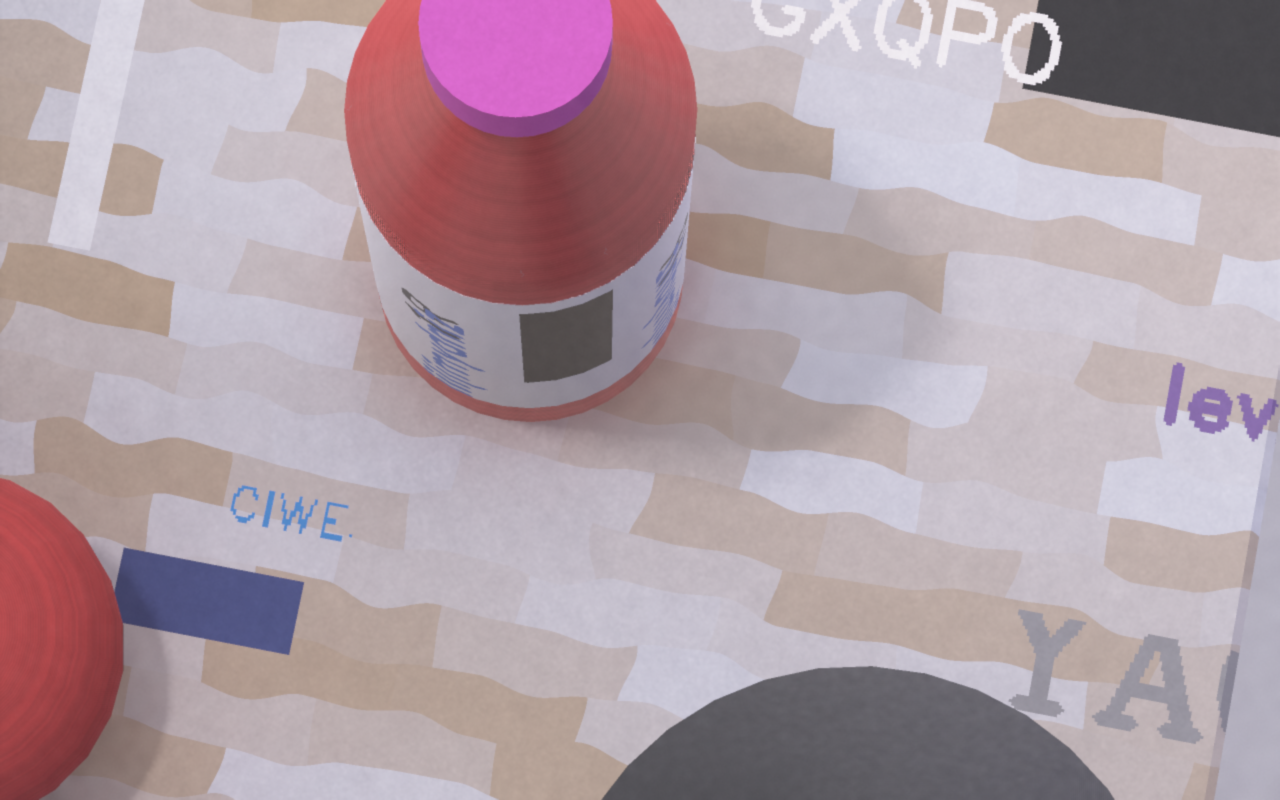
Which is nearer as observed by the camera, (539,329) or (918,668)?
(539,329)

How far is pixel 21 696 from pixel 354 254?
12.0cm

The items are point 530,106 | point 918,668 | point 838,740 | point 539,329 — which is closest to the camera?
point 838,740

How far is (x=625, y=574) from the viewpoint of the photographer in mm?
932

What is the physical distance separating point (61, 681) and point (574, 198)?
0.484 feet

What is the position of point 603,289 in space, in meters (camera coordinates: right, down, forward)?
(-0.006, -0.019, 0.834)

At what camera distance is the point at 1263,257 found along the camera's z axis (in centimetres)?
94.5

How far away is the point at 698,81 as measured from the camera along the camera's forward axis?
0.95 meters

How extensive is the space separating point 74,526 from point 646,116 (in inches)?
6.24

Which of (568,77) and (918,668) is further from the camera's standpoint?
(918,668)

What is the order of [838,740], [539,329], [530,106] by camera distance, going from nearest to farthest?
1. [838,740]
2. [530,106]
3. [539,329]

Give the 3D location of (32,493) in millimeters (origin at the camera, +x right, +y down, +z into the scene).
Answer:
(-111, 17, 899)

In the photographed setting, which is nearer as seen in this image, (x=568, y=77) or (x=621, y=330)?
(x=568, y=77)

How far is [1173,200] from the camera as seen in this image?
37.27 inches

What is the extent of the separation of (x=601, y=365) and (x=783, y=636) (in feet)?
0.23

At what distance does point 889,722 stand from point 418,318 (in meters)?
0.22

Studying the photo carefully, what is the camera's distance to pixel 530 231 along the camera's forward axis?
80.1 centimetres

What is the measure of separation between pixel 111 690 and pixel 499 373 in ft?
0.30

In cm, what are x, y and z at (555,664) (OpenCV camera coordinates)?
(-1.6, 5.0, 92.9)

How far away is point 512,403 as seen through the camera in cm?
91.9

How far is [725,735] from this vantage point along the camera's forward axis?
2.236 ft

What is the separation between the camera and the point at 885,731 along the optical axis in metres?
0.67

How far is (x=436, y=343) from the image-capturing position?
887 millimetres
